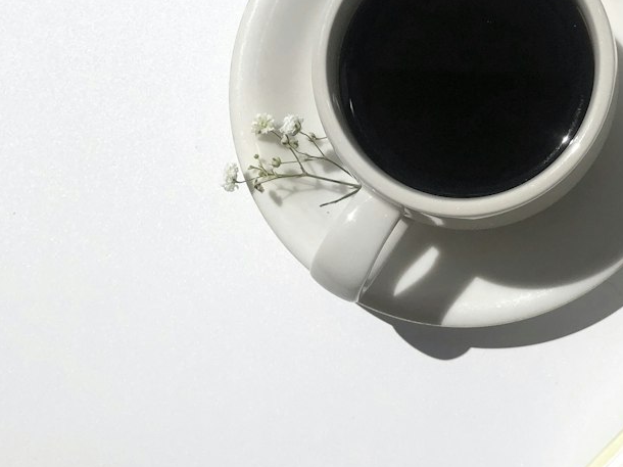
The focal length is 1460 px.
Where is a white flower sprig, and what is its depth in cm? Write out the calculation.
Pixel: (289, 166)
Endpoints: (228, 164), (358, 182)
Span in the image = sqrt((358 - 228)^2 + (182 - 164)^2) = 131 px
Actual span ≈ 4.1 cm
Depth = focal length * actual span / span in the image = 1460 * 4.1 / 131 = 45.7 cm
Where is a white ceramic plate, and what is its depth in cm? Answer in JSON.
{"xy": [613, 178], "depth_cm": 45.6}
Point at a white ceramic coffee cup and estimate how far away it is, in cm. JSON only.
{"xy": [389, 193], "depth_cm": 40.2}
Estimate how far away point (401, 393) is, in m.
0.510
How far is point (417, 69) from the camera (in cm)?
43.2
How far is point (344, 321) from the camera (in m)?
0.511
